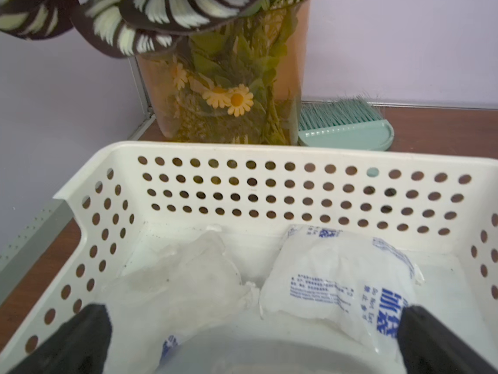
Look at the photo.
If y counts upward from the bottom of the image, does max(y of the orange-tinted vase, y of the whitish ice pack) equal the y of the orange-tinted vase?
Yes.
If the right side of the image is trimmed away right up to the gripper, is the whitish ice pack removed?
Yes.
